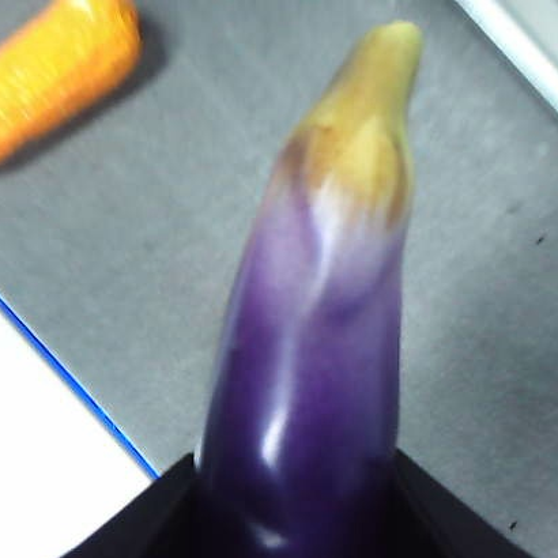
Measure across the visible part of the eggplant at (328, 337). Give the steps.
True size: about 2.7 cm
Edges: (223, 332), (399, 341)
Apparent size = sqrt((399 - 223)^2 + (341 - 332)^2) = 176 px
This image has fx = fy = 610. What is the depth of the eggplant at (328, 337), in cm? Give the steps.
Depth = focal length * true size / apparent size = 610 * 2.7 / 176 = 9.4 cm
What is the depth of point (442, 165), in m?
0.367
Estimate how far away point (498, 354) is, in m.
0.357
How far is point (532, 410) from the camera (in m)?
0.354
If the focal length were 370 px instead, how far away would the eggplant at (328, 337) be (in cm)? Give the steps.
Depth = focal length * true size / apparent size = 370 * 2.7 / 176 = 5.7 cm
